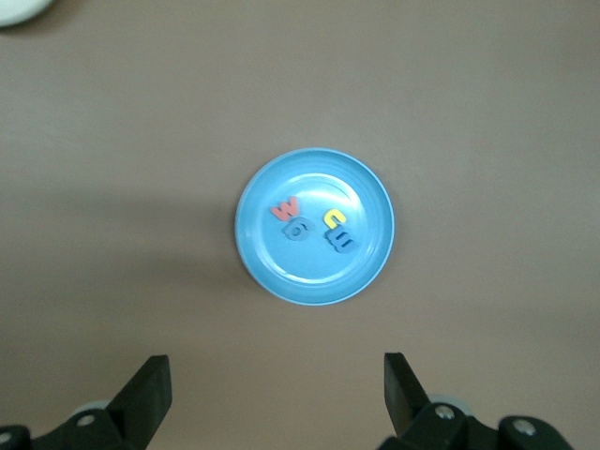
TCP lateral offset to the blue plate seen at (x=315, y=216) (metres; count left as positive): -0.031
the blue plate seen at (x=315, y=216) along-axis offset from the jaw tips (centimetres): 31.3
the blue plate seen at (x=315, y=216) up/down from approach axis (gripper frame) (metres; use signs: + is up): 0.037
